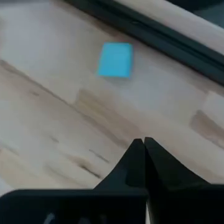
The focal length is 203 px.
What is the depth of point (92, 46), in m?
0.21
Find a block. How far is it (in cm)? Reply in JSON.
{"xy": [115, 60], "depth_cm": 19.5}
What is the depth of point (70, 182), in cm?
22.9
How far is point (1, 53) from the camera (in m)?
0.24
